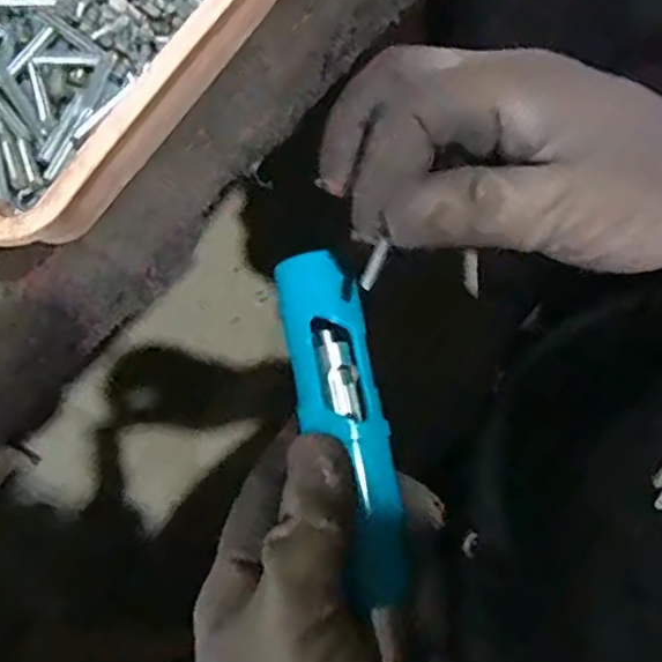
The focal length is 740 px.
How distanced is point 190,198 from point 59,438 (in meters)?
0.59

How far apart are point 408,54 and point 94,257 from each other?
0.13 meters

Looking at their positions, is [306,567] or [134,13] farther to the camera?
[134,13]

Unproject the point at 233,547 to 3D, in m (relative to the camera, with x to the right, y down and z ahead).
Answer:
(-0.032, 0.070, 0.251)

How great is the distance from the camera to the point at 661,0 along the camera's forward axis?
364 millimetres

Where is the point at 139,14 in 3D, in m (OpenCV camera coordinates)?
(-0.069, -0.115, 0.260)

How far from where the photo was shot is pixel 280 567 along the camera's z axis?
22.2cm

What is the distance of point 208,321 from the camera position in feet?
2.66

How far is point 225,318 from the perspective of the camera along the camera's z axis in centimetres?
81.8

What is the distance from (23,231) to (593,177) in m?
0.17

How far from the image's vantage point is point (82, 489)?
786mm

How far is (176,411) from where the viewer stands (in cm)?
84.4

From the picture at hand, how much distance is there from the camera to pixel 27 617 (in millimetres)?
716

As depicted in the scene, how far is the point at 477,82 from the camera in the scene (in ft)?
0.75

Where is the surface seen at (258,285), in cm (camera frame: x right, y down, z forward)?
(-8.1, -5.4, 83.3)

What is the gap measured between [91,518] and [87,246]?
593 millimetres

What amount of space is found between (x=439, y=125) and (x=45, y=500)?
671mm

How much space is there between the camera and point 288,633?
0.21 meters

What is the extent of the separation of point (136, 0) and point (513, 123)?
0.14 metres

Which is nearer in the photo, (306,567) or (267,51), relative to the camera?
(306,567)
